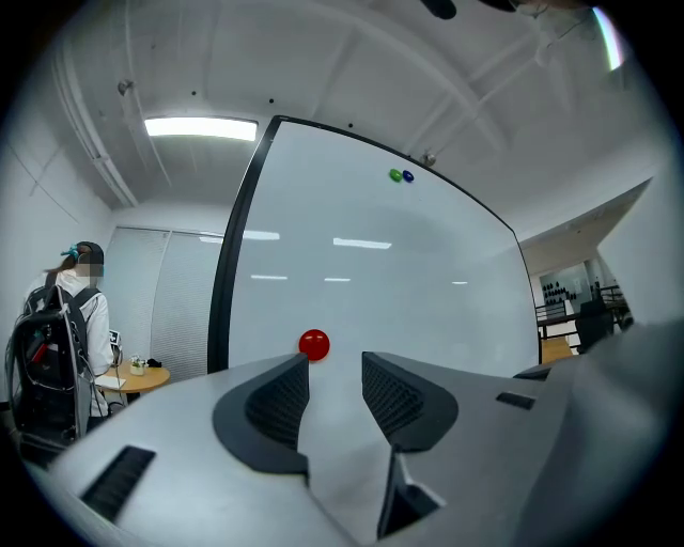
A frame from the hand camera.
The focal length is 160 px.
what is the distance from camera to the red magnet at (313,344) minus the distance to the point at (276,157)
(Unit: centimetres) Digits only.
-6.2
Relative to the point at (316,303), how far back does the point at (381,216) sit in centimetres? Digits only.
7.3
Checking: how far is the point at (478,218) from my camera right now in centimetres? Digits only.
41.7
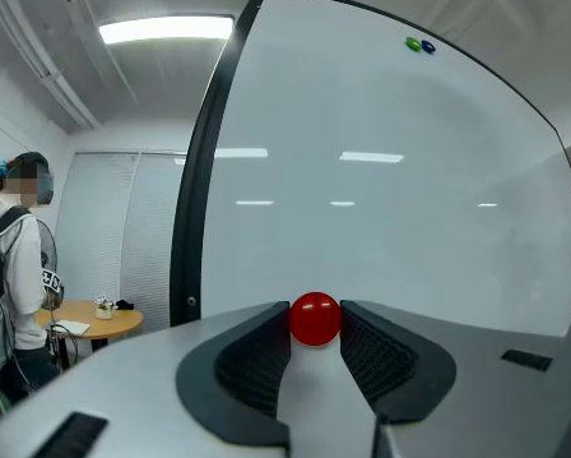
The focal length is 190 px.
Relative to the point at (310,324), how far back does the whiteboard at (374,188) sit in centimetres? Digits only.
2.0
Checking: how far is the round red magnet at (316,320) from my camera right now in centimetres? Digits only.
11.1
